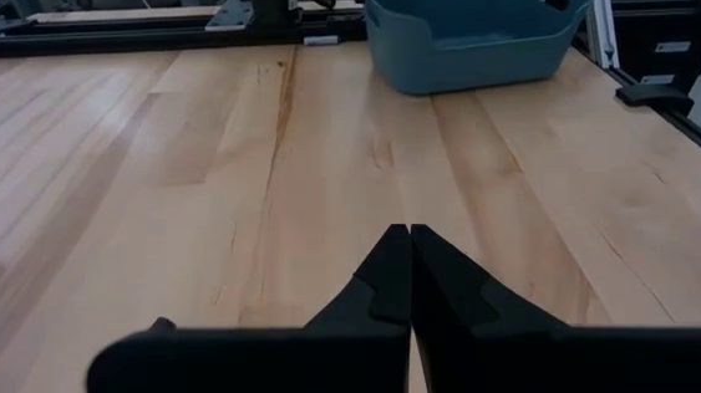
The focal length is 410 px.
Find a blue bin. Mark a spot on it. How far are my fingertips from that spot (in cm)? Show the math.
Where the fingertips would meet: pixel (406, 243), depth ≈ 11.0 cm
Blue bin: pixel (472, 25), depth ≈ 45.7 cm
Ahead = object depth - fingertip depth = 45.7 - 11.0 = 34.7 cm
Right of the fingertips ≈ 10.7 cm
Down from the fingertips ≈ -18.7 cm
Total distance = sqrt(ahead^2 + right^2 + down^2) = sqrt(34.7^2 + 10.7^2 + (-18.7)^2) = 40.8 cm
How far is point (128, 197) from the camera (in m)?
0.279
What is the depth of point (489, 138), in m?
0.328
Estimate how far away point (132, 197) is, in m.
0.279
